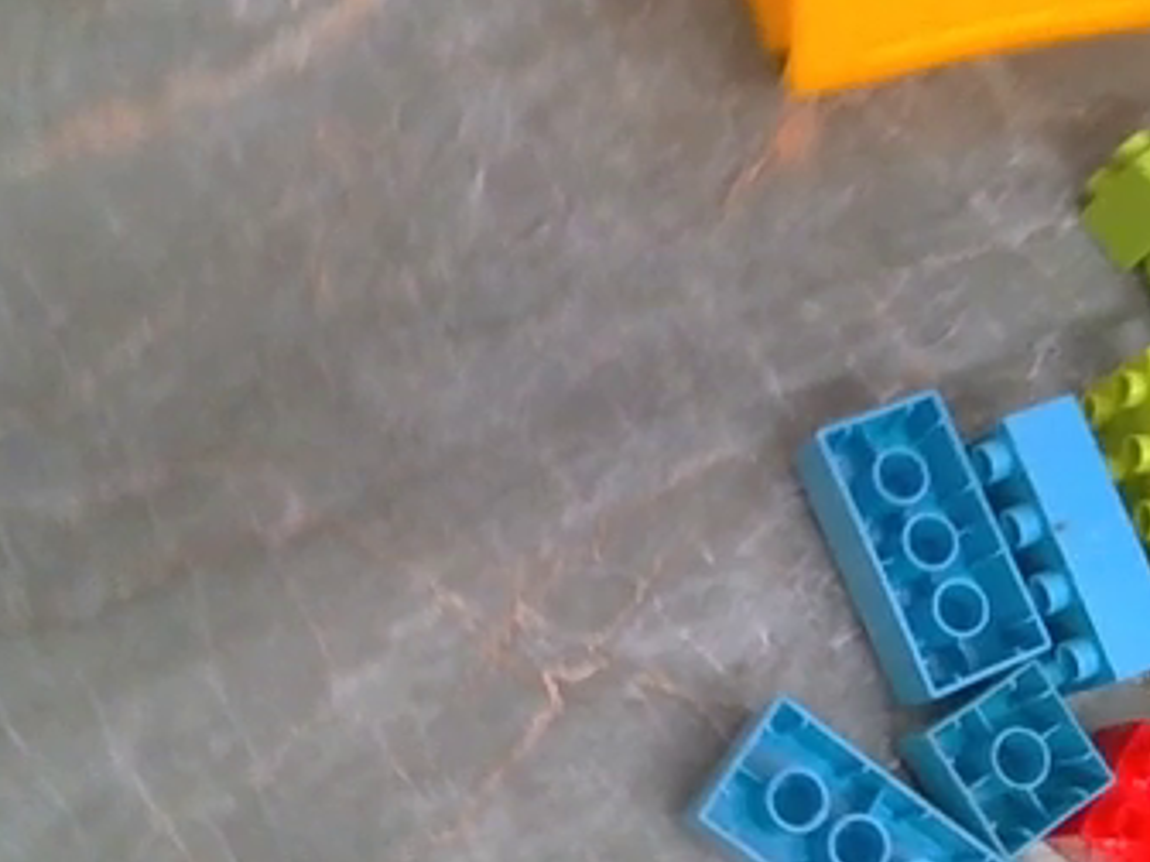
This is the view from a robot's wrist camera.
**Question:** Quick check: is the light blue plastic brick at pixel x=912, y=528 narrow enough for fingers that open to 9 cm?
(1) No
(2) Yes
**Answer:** 2

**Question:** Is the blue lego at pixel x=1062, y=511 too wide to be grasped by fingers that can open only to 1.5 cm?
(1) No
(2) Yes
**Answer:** 2

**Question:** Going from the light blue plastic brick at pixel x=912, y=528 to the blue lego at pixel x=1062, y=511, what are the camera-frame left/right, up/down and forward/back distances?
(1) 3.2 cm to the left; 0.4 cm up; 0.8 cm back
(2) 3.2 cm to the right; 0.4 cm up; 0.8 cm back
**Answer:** 2

